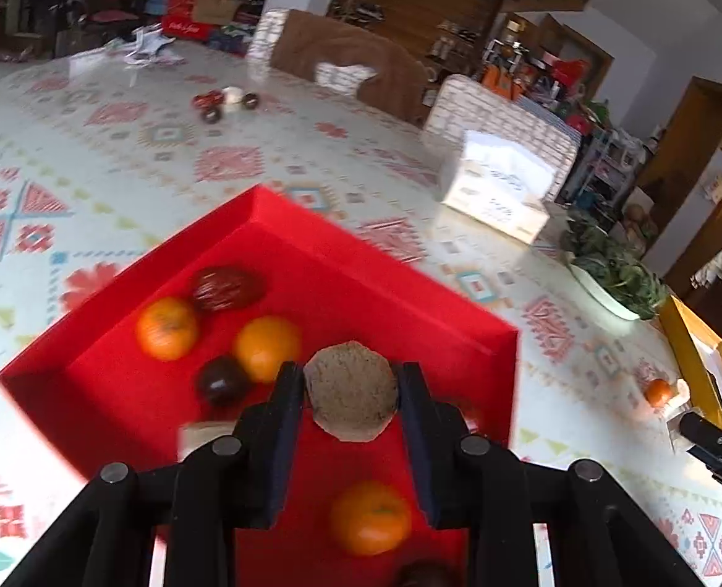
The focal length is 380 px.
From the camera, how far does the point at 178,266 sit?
227 millimetres

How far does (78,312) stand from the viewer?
0.494ft

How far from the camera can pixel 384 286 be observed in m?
0.288

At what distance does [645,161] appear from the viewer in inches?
116.09

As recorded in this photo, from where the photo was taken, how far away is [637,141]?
294.5cm

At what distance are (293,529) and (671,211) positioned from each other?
3.730 meters

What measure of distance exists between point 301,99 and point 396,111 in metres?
0.369

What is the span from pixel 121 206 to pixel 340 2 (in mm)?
3468

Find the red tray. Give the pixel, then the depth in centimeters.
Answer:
[382, 299], 28.9 centimeters

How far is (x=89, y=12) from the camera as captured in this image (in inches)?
72.21

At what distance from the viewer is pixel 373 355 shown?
0.402 ft

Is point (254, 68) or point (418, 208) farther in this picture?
point (254, 68)

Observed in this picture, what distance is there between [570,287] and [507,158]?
18.8 cm

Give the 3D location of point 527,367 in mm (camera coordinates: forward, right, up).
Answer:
(301, 143, -64)

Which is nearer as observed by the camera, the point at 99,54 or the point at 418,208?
the point at 418,208

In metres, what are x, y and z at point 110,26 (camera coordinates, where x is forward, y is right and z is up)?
(2.019, -2.051, 2.155)

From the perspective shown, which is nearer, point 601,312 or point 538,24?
point 601,312

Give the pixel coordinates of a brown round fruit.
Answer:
(351, 399)

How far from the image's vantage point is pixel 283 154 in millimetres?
406
